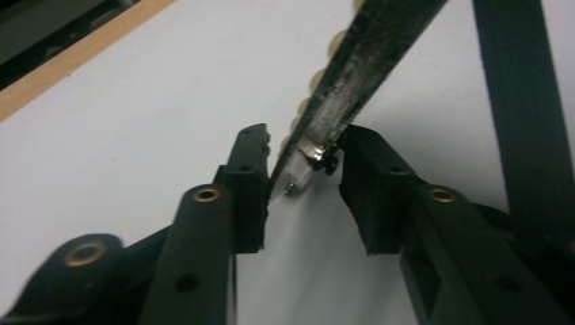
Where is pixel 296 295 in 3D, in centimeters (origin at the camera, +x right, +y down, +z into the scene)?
(0.4, 6.0, 13.1)

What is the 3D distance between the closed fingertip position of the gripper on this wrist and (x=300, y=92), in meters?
0.114

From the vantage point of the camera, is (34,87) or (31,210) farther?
(34,87)

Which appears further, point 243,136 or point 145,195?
point 145,195

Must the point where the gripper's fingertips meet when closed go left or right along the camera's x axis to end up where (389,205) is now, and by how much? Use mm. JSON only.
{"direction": "right", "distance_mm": 23}

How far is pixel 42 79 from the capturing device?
11.93 inches

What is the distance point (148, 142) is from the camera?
20.3cm

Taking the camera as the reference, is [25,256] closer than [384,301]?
No

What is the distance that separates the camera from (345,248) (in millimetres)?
141

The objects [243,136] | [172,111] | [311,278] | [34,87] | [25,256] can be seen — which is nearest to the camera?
[243,136]

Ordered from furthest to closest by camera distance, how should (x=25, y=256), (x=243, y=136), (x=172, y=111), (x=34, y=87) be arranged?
(x=34, y=87) → (x=172, y=111) → (x=25, y=256) → (x=243, y=136)

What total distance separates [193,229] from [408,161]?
0.442 feet

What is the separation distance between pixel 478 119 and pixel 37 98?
1.128 ft

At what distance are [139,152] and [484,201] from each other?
20.7 centimetres

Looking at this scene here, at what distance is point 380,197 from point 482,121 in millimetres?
136

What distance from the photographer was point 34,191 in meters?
0.190

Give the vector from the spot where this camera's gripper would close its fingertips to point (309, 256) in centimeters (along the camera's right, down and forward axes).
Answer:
(0.6, 5.0, 3.3)

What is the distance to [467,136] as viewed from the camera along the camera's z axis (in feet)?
0.555

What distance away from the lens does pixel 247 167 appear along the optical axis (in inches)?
3.32

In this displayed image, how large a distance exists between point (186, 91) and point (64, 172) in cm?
10.1

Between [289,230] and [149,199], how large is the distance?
87 millimetres

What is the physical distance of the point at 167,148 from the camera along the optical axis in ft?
0.646

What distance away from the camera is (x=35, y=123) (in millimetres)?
234

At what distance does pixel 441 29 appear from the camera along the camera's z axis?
0.235 metres

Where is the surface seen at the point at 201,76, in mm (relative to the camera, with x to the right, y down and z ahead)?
(-71, -71, 241)

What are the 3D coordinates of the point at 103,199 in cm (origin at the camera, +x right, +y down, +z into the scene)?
(-11.2, 2.3, 17.8)

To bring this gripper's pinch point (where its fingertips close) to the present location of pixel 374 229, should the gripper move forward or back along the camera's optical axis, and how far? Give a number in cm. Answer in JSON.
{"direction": "back", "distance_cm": 2.5}
